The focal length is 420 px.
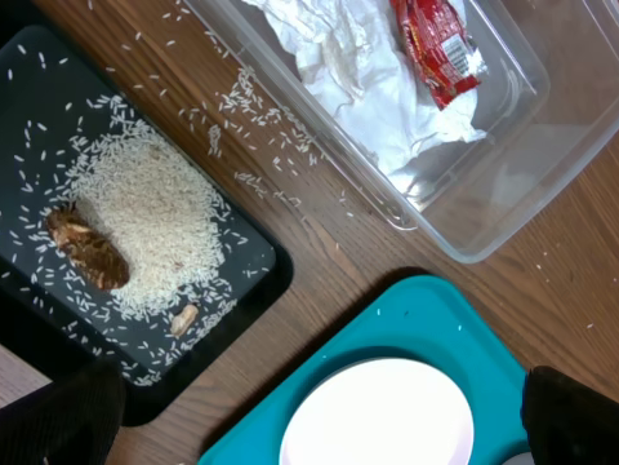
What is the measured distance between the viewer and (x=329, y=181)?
0.35 m

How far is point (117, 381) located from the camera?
0.312 ft

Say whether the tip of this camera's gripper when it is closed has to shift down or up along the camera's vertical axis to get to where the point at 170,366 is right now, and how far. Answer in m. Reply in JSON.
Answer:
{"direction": "down", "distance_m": 0.077}

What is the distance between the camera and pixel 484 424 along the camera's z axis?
16.53 inches

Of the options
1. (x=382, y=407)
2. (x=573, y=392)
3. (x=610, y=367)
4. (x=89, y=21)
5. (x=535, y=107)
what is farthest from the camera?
(x=610, y=367)

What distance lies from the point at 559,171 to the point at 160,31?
29.6 centimetres

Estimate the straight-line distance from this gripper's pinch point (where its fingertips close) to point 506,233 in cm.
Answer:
21.3

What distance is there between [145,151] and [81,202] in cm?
6.0

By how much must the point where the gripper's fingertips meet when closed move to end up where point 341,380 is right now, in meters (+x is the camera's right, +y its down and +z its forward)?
(0.026, 0.098, 0.278)

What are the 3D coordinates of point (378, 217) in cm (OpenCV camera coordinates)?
(6.0, -1.3, 36.1)

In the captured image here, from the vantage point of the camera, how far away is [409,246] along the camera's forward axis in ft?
1.22

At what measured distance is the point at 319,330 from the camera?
14.64 inches

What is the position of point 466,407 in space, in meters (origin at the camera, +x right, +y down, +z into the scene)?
(0.150, 0.167, 0.391)

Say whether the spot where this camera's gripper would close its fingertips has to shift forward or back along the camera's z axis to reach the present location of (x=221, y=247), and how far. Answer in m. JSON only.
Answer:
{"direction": "forward", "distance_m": 0.245}

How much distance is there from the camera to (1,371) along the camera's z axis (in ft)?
1.10

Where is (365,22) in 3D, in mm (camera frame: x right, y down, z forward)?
(40, -150, 297)

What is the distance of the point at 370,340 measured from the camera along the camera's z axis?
37.9cm

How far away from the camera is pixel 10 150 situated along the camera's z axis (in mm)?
305

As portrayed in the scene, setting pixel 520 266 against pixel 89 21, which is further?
pixel 520 266

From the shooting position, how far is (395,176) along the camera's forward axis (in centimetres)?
35.3

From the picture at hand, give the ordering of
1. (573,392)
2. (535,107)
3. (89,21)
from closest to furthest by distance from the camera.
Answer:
(573,392) → (89,21) → (535,107)

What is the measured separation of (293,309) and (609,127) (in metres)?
0.27

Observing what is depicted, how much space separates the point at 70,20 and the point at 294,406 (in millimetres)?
352

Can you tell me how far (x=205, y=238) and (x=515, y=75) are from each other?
0.961 feet

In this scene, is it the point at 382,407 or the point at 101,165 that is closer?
the point at 101,165

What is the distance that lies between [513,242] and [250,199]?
0.816ft

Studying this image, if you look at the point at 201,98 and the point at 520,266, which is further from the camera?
the point at 520,266
